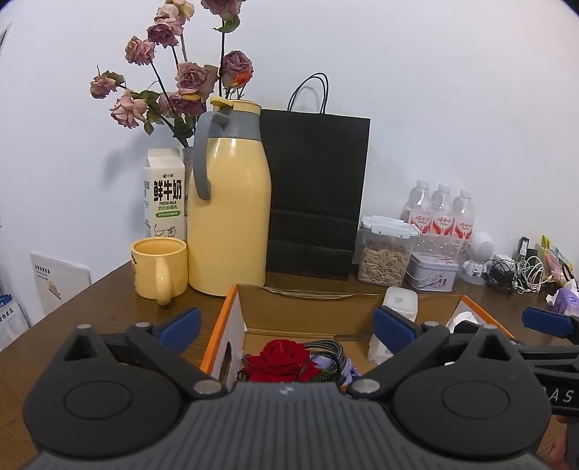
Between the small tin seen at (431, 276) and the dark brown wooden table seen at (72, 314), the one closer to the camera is the dark brown wooden table.
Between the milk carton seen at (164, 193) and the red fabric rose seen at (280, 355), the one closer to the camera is the red fabric rose.
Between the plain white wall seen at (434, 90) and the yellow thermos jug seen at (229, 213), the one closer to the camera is the yellow thermos jug.
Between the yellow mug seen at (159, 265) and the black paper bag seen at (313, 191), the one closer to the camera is the yellow mug.
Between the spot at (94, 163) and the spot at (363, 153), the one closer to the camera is the spot at (363, 153).
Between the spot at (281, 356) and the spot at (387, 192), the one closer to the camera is the spot at (281, 356).
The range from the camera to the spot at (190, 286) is 44 cm.
